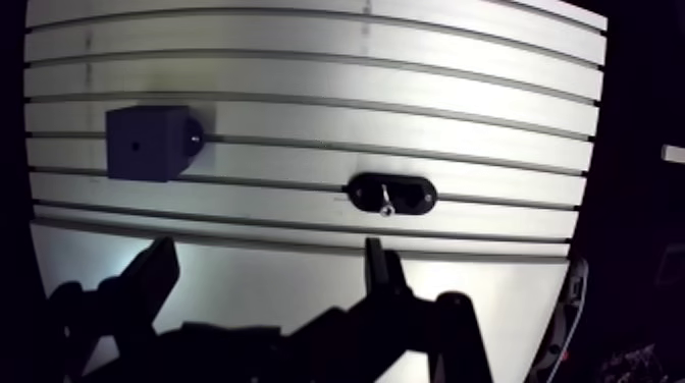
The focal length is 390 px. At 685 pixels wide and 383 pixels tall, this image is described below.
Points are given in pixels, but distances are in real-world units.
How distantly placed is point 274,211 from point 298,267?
0.249 ft

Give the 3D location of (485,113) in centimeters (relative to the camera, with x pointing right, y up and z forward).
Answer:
(17.5, 10.6, 43.5)

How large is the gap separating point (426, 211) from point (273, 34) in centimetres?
27.0

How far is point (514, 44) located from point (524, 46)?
1.5 cm

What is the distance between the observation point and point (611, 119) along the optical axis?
1352 mm

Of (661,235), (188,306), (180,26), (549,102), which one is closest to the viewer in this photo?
(180,26)

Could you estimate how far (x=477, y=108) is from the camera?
1.421 ft

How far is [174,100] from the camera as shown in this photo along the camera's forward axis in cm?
42.2

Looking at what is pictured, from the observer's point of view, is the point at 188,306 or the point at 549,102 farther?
the point at 188,306

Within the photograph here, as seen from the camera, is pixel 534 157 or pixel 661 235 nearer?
pixel 534 157

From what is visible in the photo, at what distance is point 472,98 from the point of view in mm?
430

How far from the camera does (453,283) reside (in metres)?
0.490

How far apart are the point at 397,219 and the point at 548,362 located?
1.213 feet

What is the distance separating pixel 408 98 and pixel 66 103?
43.8 cm

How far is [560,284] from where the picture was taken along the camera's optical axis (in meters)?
0.497

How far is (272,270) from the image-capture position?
48.0 centimetres

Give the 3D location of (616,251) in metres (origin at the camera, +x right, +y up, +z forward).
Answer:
(1.363, -0.241, 1.553)

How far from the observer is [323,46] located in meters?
0.409

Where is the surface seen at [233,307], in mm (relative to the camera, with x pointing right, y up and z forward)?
(-139, -140, 496)

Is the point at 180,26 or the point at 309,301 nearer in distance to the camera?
the point at 180,26

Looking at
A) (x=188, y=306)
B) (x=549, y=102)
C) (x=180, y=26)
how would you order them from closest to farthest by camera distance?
(x=180, y=26) → (x=549, y=102) → (x=188, y=306)

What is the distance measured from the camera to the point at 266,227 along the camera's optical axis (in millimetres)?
474

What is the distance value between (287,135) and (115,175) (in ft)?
0.658
